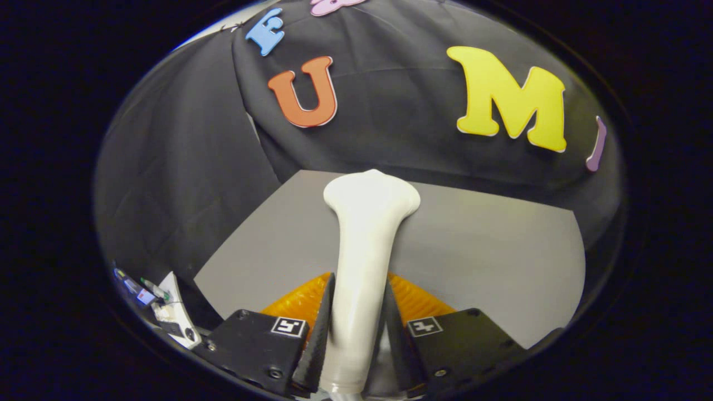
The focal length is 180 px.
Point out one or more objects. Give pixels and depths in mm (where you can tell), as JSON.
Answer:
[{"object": "white garment steamer", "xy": [362, 245]}, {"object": "grey table", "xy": [490, 251], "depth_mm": 141}]

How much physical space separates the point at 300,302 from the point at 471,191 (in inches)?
10.08

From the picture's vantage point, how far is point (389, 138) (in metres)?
0.481

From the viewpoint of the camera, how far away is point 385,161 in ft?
1.787

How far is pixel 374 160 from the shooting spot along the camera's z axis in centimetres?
55.7

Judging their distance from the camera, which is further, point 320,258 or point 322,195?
point 322,195

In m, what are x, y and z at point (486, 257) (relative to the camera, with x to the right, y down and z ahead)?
(0.123, 0.061, 0.137)

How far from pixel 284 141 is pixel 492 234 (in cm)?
67.2

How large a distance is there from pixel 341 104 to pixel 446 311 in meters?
0.550

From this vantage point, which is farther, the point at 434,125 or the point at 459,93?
the point at 434,125

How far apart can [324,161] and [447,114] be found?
441 mm

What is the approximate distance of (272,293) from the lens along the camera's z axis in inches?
5.06

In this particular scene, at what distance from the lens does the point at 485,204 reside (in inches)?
7.86

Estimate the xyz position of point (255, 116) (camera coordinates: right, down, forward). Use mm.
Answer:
(-397, -379, 507)

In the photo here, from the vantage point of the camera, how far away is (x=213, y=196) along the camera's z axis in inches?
21.04

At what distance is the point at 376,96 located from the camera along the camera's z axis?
39.1 centimetres

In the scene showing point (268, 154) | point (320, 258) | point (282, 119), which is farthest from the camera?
point (268, 154)

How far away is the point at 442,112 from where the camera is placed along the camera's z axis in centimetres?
36.4
